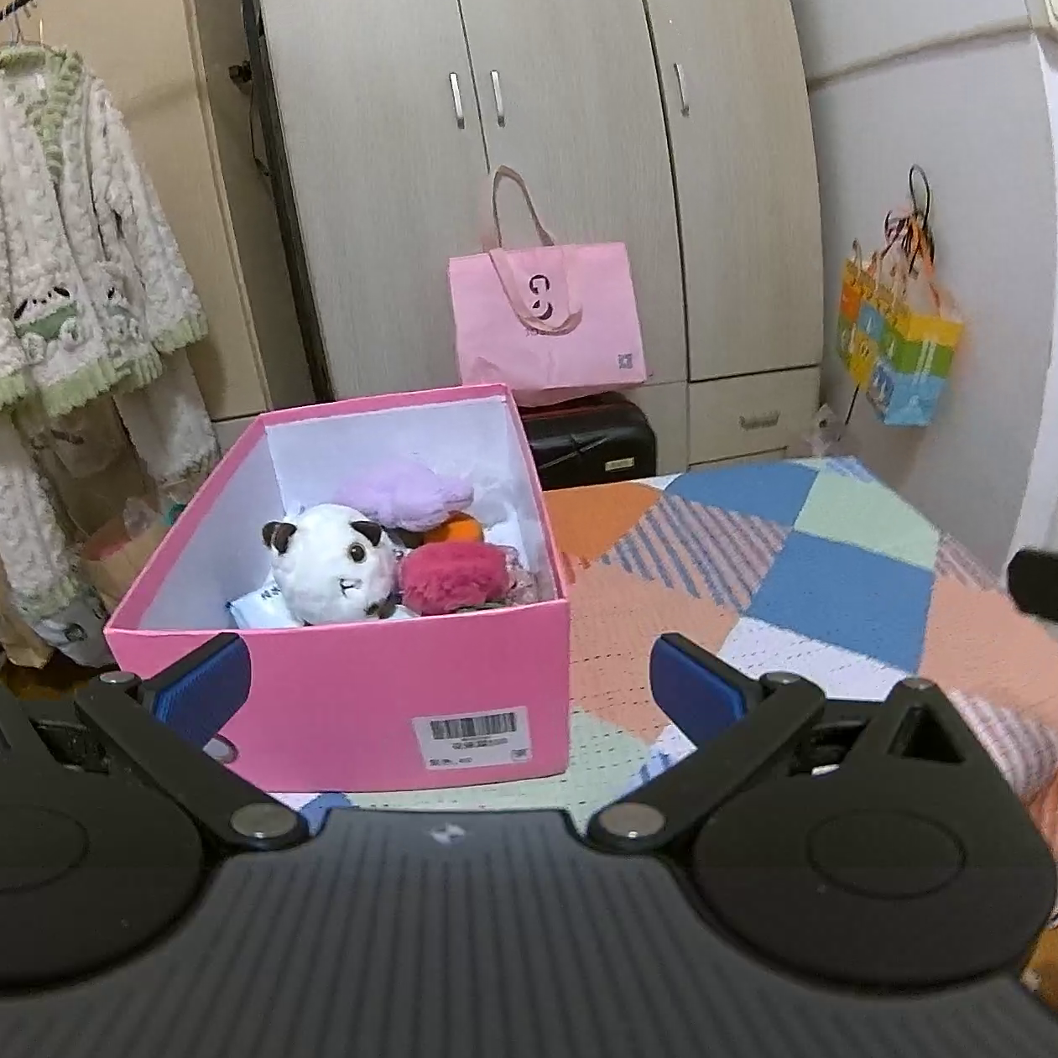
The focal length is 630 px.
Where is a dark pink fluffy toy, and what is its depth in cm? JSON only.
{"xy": [449, 575], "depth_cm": 33.4}
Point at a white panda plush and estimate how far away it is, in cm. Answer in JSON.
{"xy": [331, 575], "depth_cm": 32.6}
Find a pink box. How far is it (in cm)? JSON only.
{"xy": [351, 672], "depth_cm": 24.5}
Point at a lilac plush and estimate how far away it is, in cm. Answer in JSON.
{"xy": [403, 491], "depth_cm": 40.7}
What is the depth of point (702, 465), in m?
1.29
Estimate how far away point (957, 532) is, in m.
0.79
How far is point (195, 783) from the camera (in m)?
0.06
